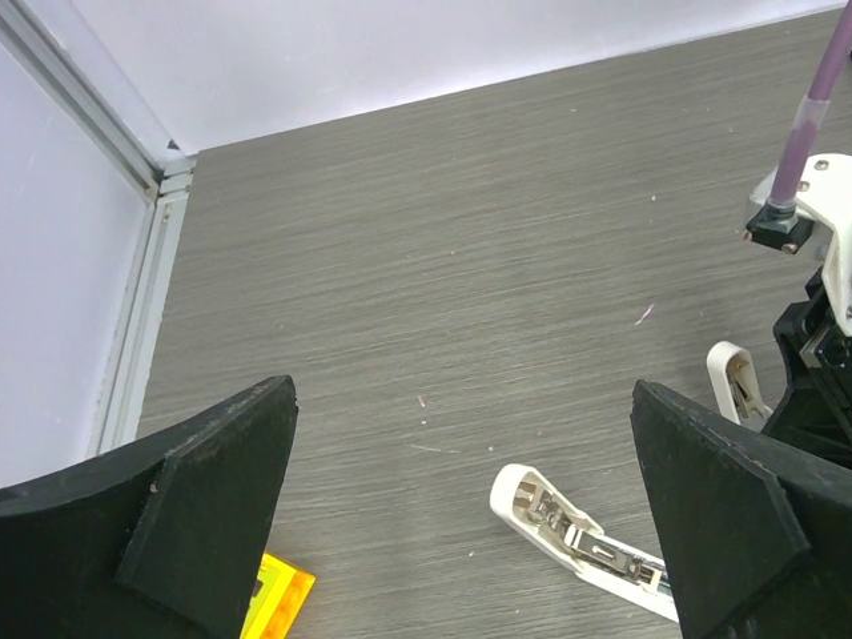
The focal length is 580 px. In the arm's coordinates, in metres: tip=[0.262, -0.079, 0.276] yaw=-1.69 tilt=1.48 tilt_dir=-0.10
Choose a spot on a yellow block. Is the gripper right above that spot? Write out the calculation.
Yellow block: at (282, 586)
Where the gripper would land: (533, 584)
Offset right in the picture ≈ -0.154 m
Offset up in the picture ≈ -0.002 m
Picture right, in the arm's axes = (cos(yaw), sin(yaw)) = (cos(-1.69), sin(-1.69)) = (-0.119, -0.993)
Picture up, in the arm's axes = (-sin(yaw), cos(yaw)) = (0.993, -0.119)
Move = offset right × picture right + offset up × picture up = -0.154 × (-0.119, -0.993) + (-0.002) × (0.993, -0.119) = (0.016, 0.153) m
New position = tip + move = (0.262, -0.079) + (0.016, 0.153) = (0.278, 0.074) m
Length of the move = √(0.016² + 0.153²) = 0.154 m
Lined up (within 0.02 m)? 0.154 ≥ 0.02, so no
